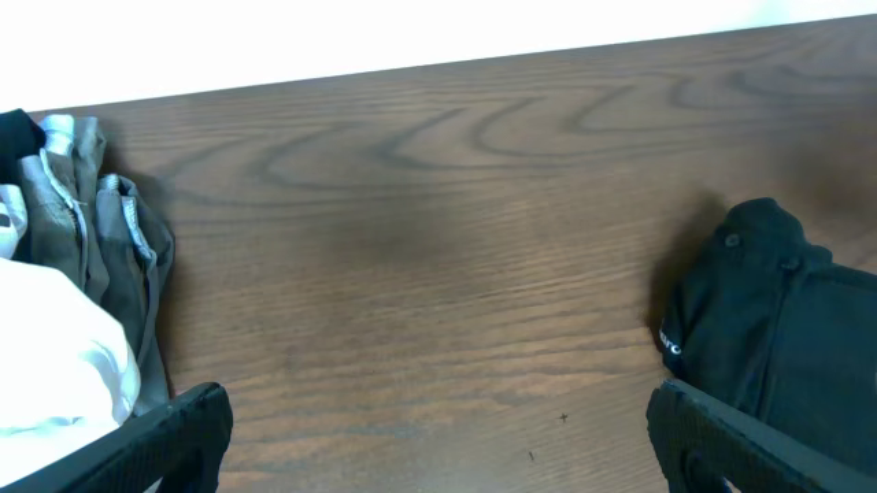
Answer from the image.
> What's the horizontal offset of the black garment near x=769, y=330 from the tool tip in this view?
Right: 0.261 m.
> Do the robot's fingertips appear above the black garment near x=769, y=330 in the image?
No.
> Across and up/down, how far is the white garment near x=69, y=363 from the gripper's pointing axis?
Left: 0.190 m, down: 0.080 m.
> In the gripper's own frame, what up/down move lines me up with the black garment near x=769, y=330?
Down: 0.142 m.
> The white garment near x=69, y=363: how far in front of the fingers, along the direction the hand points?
Approximately 0.105 m.
